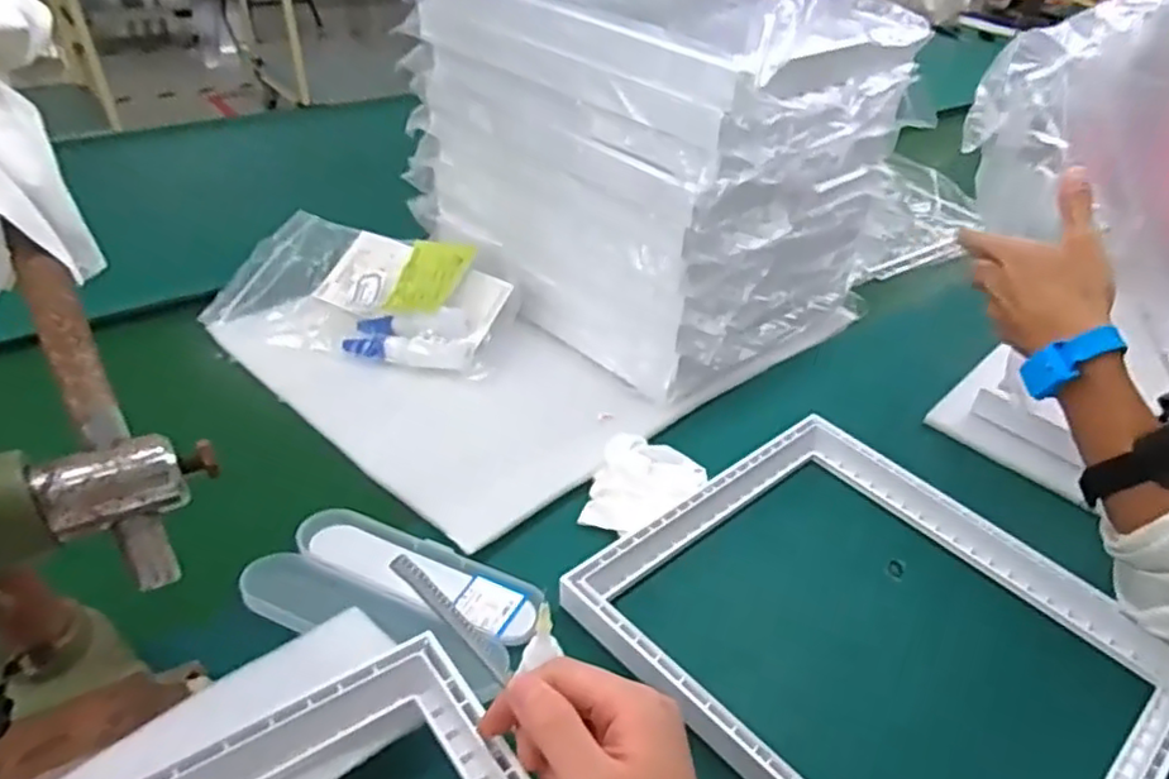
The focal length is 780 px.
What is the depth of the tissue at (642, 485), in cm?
58.1
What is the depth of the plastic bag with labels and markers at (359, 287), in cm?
73.1
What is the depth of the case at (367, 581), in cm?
49.5
